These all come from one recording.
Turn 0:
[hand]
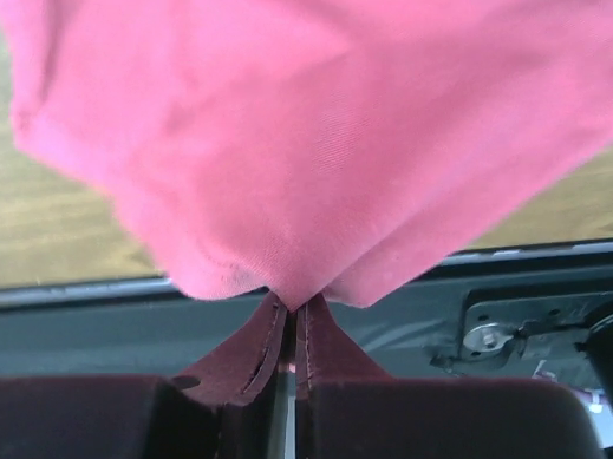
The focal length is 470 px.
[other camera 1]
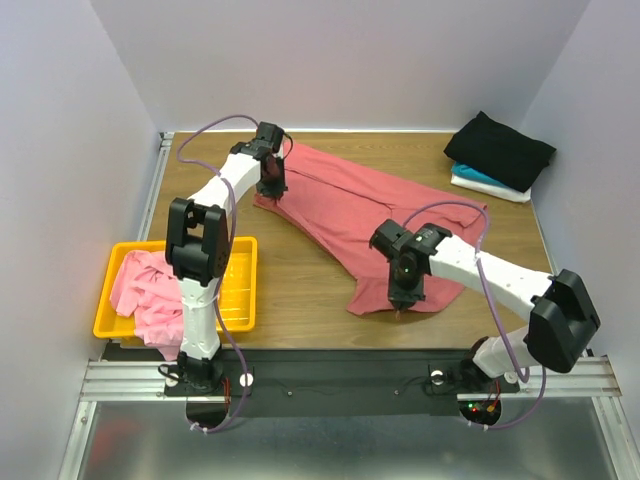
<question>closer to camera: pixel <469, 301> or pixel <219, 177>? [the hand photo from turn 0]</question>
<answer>pixel <219, 177></answer>
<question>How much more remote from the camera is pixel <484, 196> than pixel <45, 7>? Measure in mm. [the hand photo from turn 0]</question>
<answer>41mm</answer>
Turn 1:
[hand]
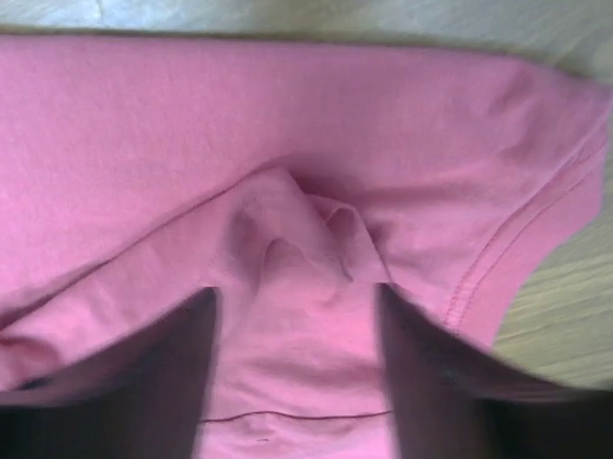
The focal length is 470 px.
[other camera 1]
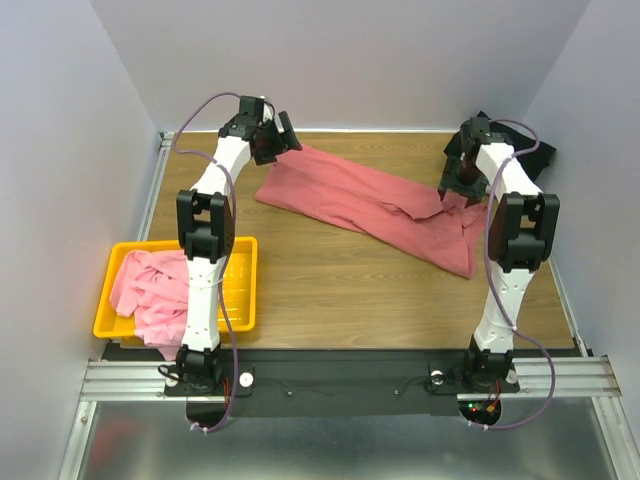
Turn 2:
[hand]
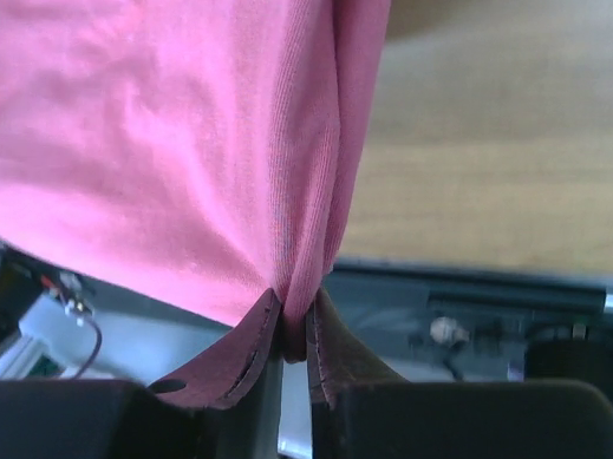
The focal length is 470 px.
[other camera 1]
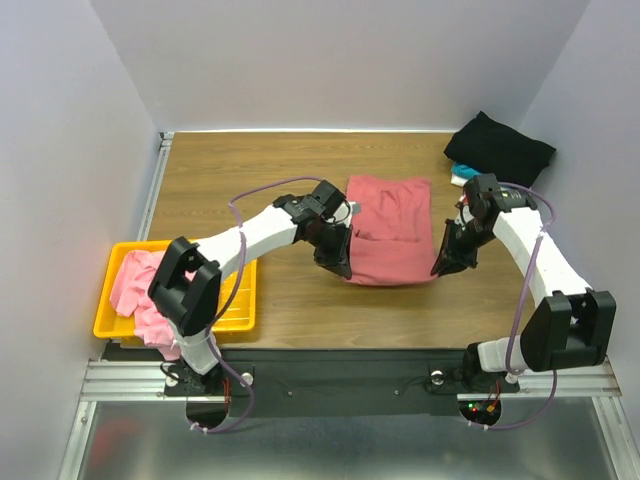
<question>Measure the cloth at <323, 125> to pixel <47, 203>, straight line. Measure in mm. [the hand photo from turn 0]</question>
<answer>139mm</answer>
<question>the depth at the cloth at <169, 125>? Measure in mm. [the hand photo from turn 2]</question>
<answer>201mm</answer>
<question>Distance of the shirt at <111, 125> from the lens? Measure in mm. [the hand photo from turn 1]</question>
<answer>172mm</answer>
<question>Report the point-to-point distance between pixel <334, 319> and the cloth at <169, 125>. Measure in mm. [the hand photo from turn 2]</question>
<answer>130mm</answer>
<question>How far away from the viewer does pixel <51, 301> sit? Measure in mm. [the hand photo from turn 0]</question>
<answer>275mm</answer>
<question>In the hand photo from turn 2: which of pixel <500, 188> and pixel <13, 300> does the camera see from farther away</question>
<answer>pixel <13, 300></answer>
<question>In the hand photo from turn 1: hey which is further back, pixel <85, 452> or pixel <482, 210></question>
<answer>pixel <482, 210></answer>
